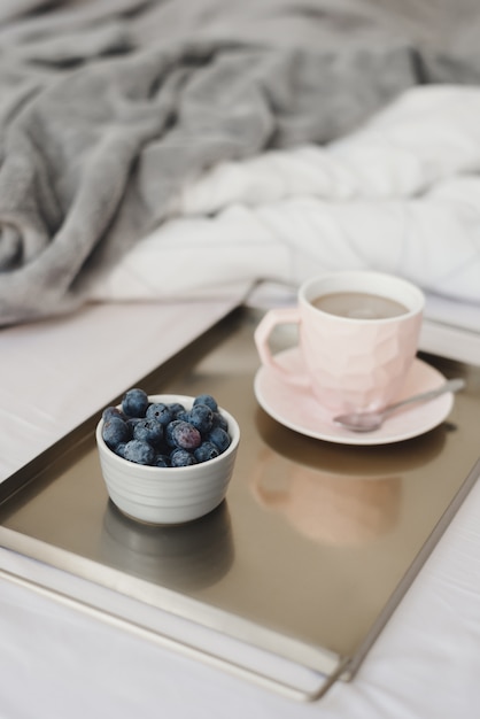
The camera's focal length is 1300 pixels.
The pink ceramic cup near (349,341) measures 10 cm across.
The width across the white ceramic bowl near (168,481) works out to 8 cm.
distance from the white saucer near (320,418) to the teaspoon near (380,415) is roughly 4 cm
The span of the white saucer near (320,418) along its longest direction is 14 cm.
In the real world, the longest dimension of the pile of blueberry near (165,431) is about 8 cm.
